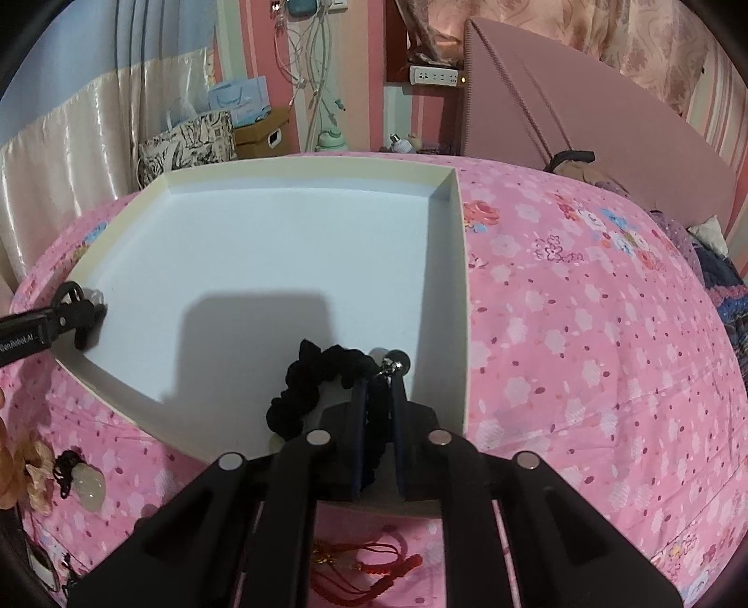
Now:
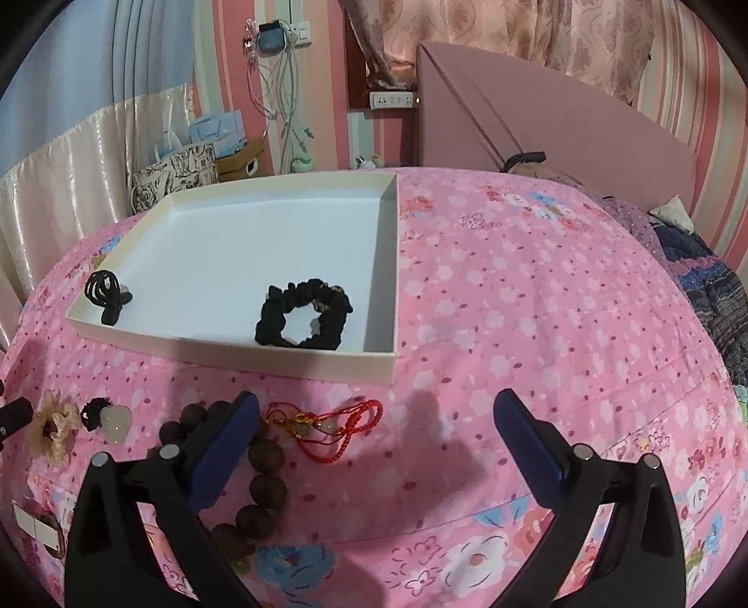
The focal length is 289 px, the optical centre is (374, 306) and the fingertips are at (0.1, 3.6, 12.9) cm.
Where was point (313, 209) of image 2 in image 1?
[343, 203]
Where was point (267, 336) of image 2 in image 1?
[284, 422]
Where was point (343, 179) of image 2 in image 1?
[385, 167]
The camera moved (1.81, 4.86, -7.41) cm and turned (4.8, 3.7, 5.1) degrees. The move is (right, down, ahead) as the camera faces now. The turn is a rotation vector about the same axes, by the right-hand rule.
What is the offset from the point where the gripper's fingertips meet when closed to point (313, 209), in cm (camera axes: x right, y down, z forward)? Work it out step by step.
In image 1: (343, 203)
Lens distortion: too large to triangulate
Depth by eye ≈ 31.1 cm
Right of the camera ≈ -7.0 cm
Down from the camera ≈ -11.1 cm
Offset = (right, down, depth) - fingertips = (-7.0, -11.1, 31.1) - (0.1, 3.6, 12.9) = (-7.1, -14.7, 18.2) cm
Between the fingers? no
